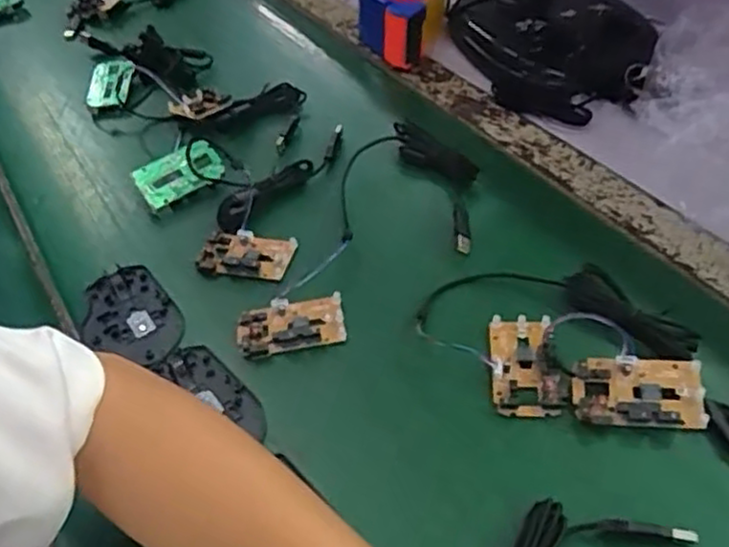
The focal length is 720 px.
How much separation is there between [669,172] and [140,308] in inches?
18.28

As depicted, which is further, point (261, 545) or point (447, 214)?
point (447, 214)

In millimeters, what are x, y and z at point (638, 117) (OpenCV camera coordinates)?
(261, -149, 685)

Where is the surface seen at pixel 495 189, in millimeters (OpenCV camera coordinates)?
(116, -74, 637)

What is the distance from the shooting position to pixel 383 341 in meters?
0.526

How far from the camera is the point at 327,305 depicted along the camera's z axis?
549 millimetres

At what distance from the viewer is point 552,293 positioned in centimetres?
53.7

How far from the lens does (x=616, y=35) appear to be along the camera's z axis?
73.7 centimetres

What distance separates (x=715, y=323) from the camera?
50.2 cm

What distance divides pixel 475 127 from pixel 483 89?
0.075 m

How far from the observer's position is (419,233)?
1.981ft

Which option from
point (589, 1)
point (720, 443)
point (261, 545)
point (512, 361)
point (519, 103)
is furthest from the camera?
point (589, 1)

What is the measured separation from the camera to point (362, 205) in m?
0.631

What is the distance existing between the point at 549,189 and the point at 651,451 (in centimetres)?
26.2

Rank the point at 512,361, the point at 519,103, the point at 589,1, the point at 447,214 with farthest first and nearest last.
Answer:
the point at 589,1 > the point at 519,103 > the point at 447,214 > the point at 512,361

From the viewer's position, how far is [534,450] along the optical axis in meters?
0.459

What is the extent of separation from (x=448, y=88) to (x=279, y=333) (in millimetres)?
370

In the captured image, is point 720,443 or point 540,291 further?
point 540,291

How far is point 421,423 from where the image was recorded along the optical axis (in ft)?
1.594

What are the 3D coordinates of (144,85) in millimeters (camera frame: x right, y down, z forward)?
(-261, -224, 855)

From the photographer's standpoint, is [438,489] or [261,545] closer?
[261,545]

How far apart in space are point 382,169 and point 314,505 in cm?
38.9

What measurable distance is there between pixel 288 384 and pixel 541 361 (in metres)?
0.178
